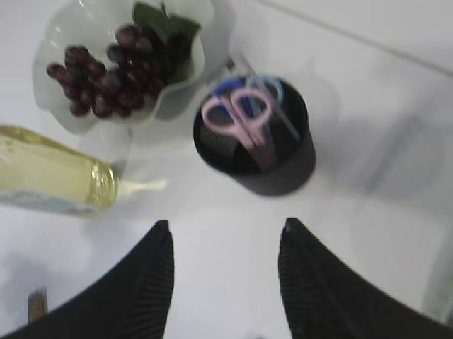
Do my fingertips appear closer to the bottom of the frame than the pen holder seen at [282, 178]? Yes
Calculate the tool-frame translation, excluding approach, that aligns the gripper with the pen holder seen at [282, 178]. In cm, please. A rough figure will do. Right by 5 cm, down by 5 cm
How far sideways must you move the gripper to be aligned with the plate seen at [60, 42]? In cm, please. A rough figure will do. Left by 19 cm
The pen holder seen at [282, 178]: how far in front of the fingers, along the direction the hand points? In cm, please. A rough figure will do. Approx. 14 cm
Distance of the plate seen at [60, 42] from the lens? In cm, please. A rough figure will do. Approx. 43 cm
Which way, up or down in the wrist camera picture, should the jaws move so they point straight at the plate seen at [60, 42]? Up
